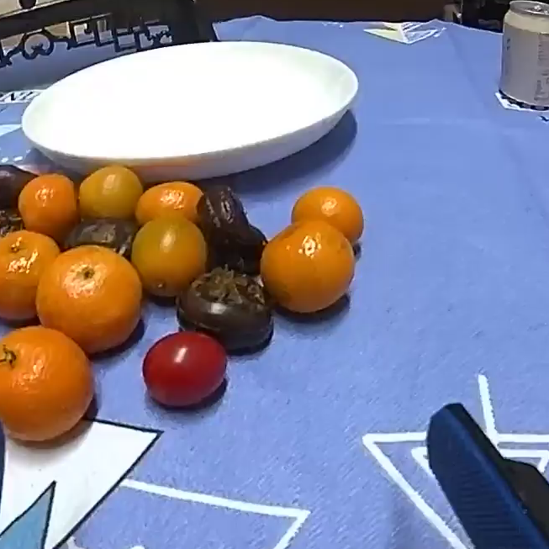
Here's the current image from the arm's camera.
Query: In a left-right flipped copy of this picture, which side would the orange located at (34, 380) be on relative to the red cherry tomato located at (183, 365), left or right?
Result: right
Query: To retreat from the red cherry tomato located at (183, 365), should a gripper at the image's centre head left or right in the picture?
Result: right
